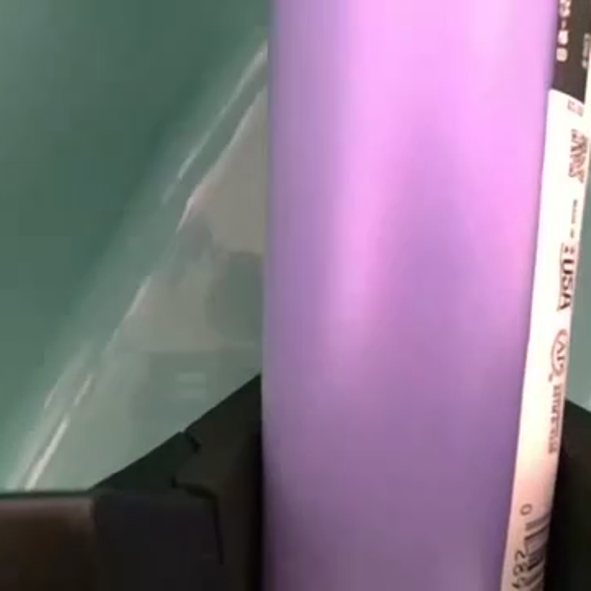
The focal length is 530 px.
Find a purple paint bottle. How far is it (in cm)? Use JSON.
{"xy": [401, 281], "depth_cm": 6.2}
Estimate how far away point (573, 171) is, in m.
0.065
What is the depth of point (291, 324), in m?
0.068
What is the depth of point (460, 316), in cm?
6.2
